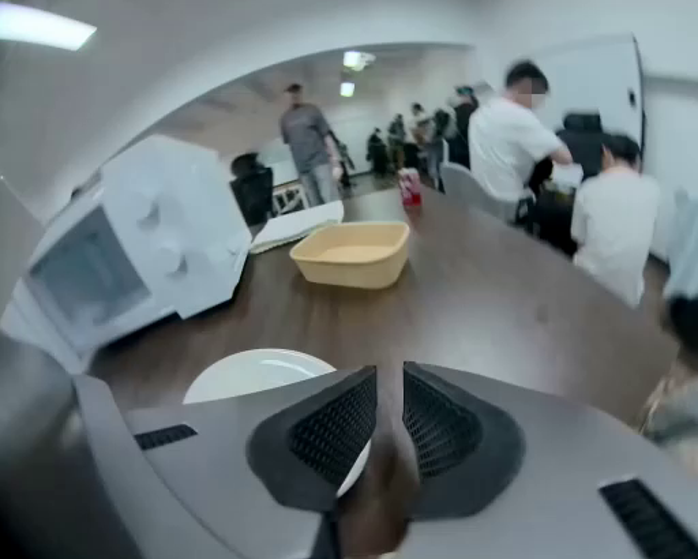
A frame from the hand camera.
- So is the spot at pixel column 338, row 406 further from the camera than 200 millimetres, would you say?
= No.
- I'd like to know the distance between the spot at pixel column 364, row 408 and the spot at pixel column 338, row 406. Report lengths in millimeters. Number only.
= 24
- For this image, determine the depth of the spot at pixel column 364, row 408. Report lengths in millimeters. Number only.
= 97
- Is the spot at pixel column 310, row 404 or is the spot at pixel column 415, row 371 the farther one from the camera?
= spot at pixel column 415, row 371
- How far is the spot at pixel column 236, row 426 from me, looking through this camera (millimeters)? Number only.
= 56
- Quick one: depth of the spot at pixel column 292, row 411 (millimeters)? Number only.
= 68
